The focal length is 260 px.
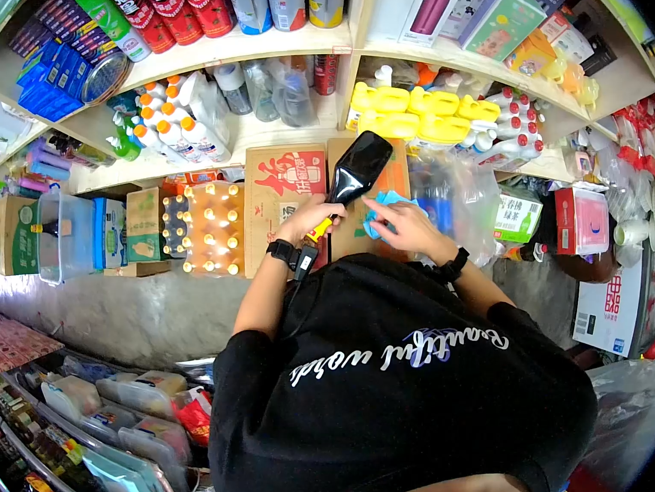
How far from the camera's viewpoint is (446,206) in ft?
2.342

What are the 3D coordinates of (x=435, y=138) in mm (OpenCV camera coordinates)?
(288, -279, 608)

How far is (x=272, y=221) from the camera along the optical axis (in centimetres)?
57.0

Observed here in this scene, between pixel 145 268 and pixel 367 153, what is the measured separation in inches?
44.79

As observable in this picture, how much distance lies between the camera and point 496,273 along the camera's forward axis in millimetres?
1241

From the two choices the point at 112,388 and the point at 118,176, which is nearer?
the point at 118,176

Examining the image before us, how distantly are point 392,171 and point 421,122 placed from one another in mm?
149

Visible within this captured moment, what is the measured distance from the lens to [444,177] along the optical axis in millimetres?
659

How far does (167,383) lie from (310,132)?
129.4 centimetres

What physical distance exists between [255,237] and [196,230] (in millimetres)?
274

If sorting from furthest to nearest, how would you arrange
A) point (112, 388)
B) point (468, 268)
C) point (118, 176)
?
point (112, 388), point (118, 176), point (468, 268)

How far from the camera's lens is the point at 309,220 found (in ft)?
1.630

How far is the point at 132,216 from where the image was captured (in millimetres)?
844

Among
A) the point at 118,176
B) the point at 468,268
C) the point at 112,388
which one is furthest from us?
the point at 112,388

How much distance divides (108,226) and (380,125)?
1.119m

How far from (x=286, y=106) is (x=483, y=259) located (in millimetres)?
640

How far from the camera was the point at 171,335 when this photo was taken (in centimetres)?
126.5

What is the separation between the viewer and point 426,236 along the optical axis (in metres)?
0.441

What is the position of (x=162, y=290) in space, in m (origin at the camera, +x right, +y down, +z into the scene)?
(-0.940, 0.256, 1.280)

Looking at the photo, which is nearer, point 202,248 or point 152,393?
point 202,248

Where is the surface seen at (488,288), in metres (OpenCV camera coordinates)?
(0.284, 0.075, 0.396)

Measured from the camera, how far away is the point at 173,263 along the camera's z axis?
4.292ft

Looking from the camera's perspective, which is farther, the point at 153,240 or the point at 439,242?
the point at 153,240
